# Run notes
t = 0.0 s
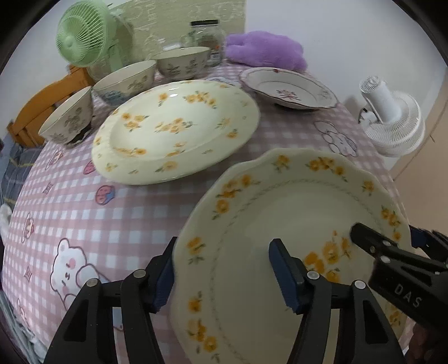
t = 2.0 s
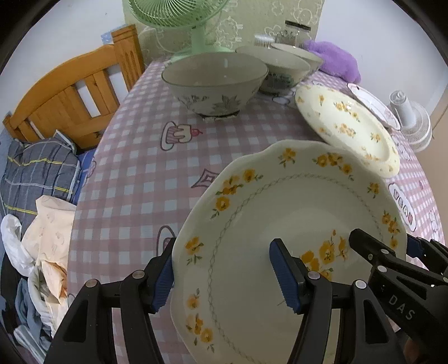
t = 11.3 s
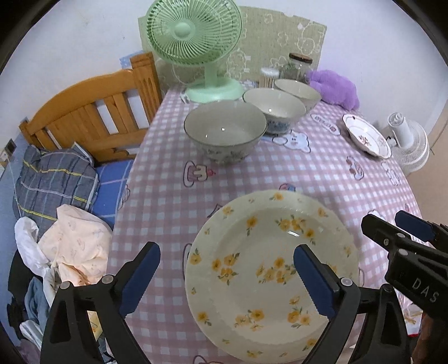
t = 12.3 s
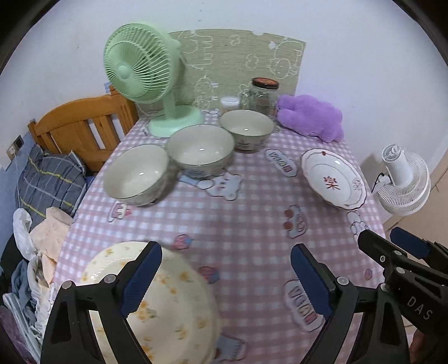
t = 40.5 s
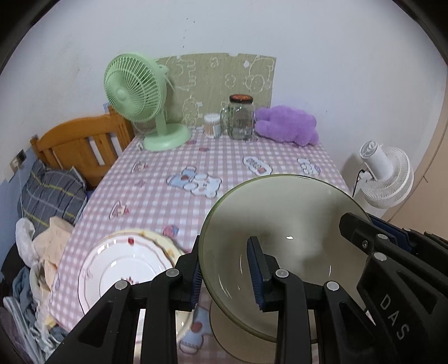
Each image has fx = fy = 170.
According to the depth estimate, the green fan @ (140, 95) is 0.323 metres from the camera.
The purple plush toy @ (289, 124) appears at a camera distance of 0.489 metres.
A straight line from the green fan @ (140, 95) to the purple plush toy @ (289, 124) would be 0.438 metres long.
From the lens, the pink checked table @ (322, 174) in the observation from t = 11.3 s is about 0.279 metres away.
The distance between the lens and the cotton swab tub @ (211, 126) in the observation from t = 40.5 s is 0.505 metres.
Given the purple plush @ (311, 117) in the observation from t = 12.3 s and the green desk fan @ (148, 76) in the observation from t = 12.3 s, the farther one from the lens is the purple plush.
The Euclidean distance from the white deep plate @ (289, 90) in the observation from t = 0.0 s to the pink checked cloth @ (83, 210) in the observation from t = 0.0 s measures 0.374 metres.
